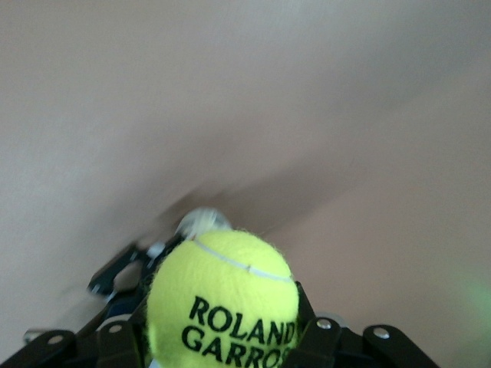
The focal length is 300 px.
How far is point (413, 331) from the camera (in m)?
0.51
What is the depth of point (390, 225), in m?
0.43
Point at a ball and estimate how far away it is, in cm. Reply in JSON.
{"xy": [222, 303], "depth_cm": 10.9}
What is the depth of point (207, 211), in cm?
39.3
